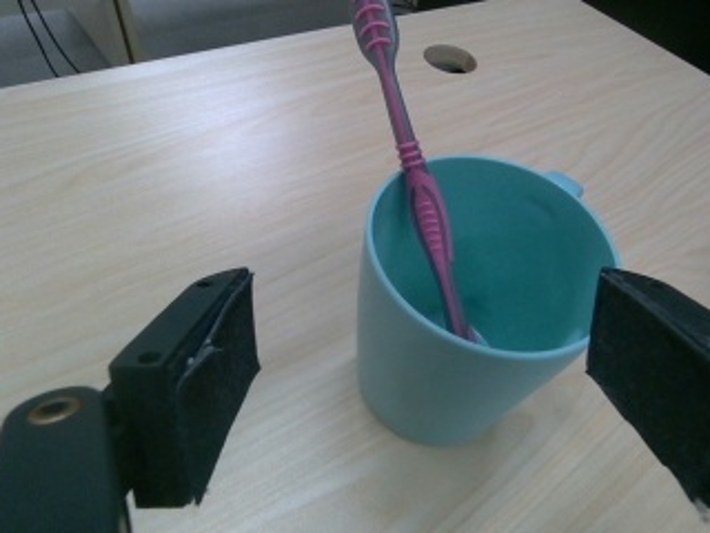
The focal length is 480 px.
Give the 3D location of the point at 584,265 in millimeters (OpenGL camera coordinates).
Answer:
(85, 0, -175)

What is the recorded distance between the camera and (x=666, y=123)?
1.339 feet

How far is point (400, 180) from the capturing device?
0.569 ft

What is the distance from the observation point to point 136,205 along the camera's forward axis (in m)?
0.284

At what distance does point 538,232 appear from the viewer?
0.194 meters

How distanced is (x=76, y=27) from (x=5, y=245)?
164.0 cm

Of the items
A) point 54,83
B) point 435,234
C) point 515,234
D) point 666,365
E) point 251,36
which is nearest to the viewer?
point 666,365

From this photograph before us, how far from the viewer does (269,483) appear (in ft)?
0.651

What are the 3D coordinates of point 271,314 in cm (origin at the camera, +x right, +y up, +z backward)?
(-4.2, -2.4, -24.9)

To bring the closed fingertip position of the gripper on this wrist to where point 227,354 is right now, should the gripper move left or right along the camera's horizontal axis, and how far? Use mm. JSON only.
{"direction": "left", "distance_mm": 37}

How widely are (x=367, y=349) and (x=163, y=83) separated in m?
0.283

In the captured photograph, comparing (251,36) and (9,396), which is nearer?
(9,396)

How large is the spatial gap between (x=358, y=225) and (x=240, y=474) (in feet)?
0.502

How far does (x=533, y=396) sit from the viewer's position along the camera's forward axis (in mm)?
235

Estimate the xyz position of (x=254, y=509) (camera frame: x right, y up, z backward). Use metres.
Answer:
(-0.040, -0.096, -0.192)

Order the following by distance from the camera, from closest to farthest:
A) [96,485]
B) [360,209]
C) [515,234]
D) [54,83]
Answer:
1. [96,485]
2. [515,234]
3. [360,209]
4. [54,83]

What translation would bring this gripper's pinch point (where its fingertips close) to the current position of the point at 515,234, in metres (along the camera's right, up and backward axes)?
(0.054, 0.021, -0.089)

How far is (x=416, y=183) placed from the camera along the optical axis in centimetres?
16.9

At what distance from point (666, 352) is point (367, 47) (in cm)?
11.9

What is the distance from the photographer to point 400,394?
18.3 cm

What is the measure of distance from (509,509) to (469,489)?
0.018 metres

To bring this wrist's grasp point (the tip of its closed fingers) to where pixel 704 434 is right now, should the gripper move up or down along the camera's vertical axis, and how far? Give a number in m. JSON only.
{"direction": "down", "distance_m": 0.017}

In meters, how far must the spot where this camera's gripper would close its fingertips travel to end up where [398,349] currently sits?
0.048

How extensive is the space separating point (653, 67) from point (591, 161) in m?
0.203

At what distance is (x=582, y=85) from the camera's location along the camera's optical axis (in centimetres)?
43.2

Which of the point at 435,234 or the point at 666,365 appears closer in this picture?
the point at 666,365

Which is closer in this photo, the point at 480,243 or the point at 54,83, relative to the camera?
the point at 480,243
